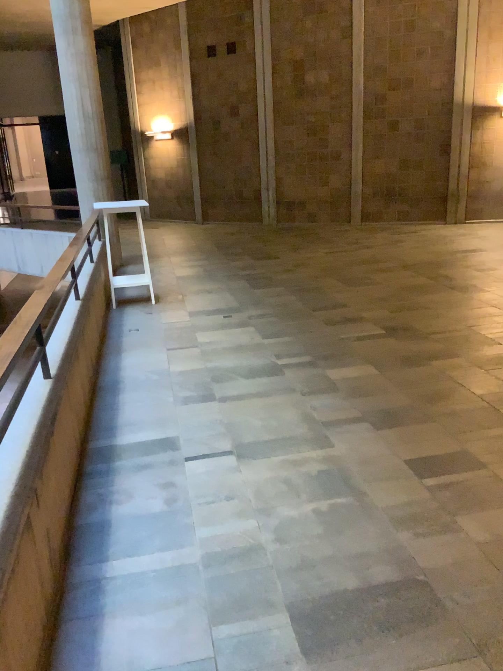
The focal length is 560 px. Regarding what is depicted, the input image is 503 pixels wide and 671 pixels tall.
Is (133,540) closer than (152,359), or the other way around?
(133,540)

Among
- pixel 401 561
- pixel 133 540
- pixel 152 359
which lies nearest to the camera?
pixel 401 561

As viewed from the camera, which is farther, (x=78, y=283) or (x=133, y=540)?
(x=78, y=283)

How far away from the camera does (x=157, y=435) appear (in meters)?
3.58

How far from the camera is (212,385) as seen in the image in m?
4.27

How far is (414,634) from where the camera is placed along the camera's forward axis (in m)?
2.04

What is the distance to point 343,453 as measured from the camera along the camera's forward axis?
325 cm

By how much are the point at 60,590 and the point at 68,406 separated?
1.07 meters

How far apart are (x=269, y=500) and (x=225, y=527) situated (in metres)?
0.29

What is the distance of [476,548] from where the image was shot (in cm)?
245

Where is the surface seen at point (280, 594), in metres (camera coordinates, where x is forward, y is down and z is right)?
(2.25, 1.08, 0.12)

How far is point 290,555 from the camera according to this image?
97.3 inches

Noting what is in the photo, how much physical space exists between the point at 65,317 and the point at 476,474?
287 centimetres

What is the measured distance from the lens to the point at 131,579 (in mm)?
2371

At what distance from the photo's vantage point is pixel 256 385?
13.9ft

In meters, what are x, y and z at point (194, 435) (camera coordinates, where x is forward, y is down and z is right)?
(3.56, 0.68, -0.36)

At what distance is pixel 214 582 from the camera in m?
2.34

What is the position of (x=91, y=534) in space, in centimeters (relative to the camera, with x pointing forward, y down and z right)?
(265, 98, -75)

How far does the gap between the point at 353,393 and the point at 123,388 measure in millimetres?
1747

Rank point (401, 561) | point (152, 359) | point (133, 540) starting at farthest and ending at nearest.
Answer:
1. point (152, 359)
2. point (133, 540)
3. point (401, 561)

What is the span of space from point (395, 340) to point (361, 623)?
10.3 feet

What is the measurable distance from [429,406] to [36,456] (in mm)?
2524

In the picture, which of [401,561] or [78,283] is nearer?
[401,561]
